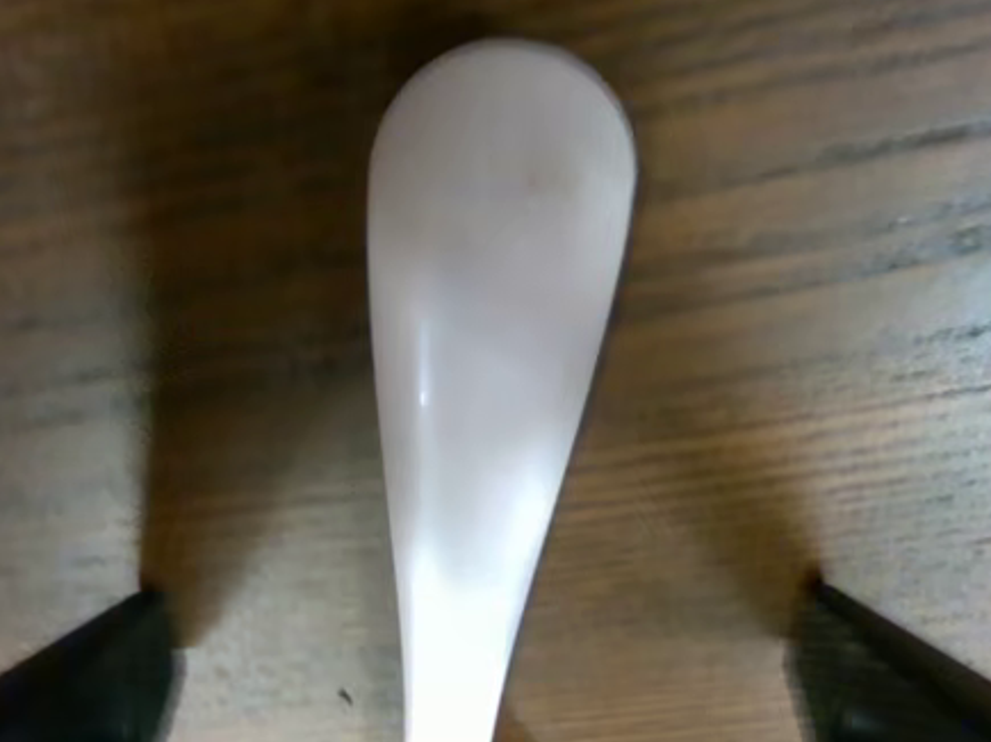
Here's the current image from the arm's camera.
Q: vertical gripper-frame offset to the spoon at (x=504, y=139)? Tell me briefly.
A: 6.2 cm up.
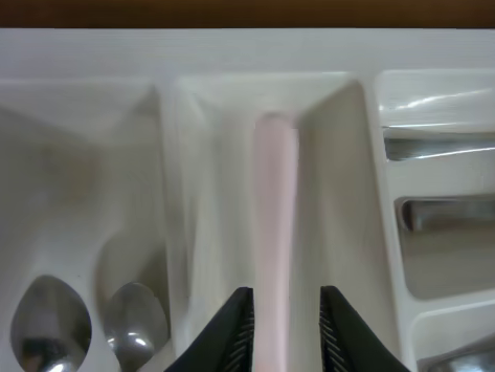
Q: vertical gripper-frame offset to the spoon at (x=134, y=324)? Tell me briefly.
A: 5.1 cm down.
